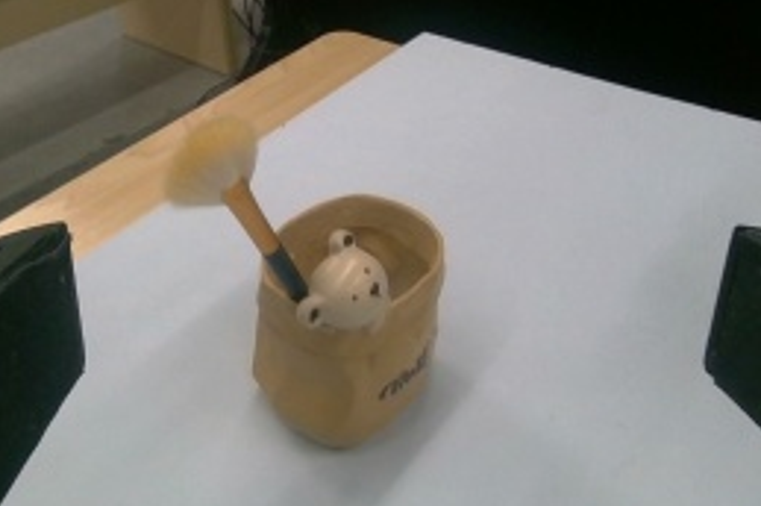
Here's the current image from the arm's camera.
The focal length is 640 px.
If the wrist rolled 180 degrees so the camera is upside down, would the tan cup show up to the left or right of the pale bristle tuft? left
If I nudge the tan cup away from the pale bristle tuft, which way does it travel in the photo, left or right? right
Taking the top-left corner as the origin, which would have the minimum y pixel coordinate, the pale bristle tuft or the tan cup? the pale bristle tuft
